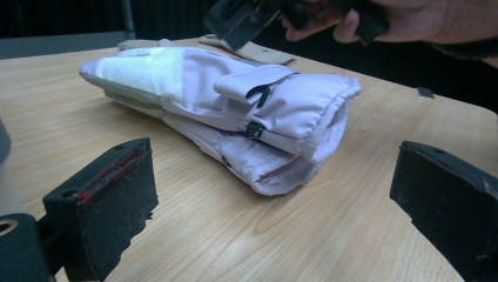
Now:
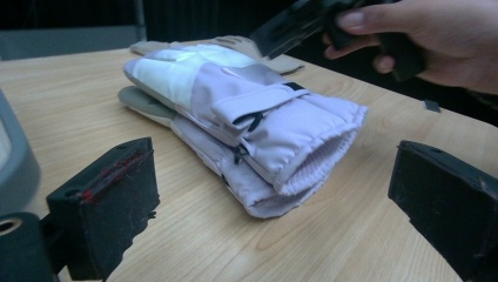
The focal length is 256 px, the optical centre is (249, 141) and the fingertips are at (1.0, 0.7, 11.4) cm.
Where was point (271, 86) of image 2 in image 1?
[264, 66]
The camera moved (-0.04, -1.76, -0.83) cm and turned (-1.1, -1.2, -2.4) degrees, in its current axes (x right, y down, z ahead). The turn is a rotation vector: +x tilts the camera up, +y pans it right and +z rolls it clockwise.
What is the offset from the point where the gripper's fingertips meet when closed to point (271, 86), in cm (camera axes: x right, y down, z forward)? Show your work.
Same point in image 1: (264, 66)
Lens distortion: small
With the camera's turn undone = (264, 66) rotated by (1.1, 1.2, 2.4) degrees = (273, 61)
Disparity in y = 61 - 86 = -25 px
Pixels from centre = 61 - 141 = -80 px
Depth = (focal length * move down - pixels from centre * move ahead) / disparity = (256 * (-1.76) - (-80) * (-0.83)) / (-25) = (-450.56 - 66.4) / (-25) = -516.96 / (-25) = 20.7 cm
Right of the camera = (x - centre x) * depth / focal length = (271 - 249) * 20.7 / 256 = 1.8 cm
Down from the camera = (y - centre y) * depth / focal length = (86 - 141) * 20.7 / 256 = -4.4 cm
From the fingertips = (right, down, depth) - fingertips = (1.8, -4.4, 20.7) - (1.0, 0.7, 11.4) = (0.8, -5.1, 9.3) cm
Between the fingers? no
